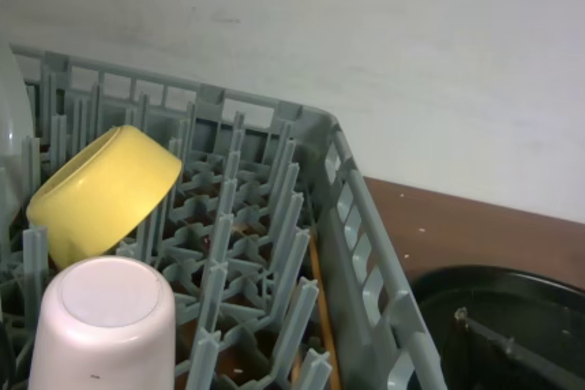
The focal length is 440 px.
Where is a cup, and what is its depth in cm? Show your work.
Position in the image: (104, 345)
Endpoints: (35, 343), (173, 347)
Size in the image = √((173 - 35)² + (347 - 343)²) = 138 px
Actual size ≈ 5.9 cm
Distance = focal length · actual size / size in the image = 440 · 5.9 / 138 = 18.8 cm
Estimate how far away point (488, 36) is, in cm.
54.3
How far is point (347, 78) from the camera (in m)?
0.582
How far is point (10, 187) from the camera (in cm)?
36.6
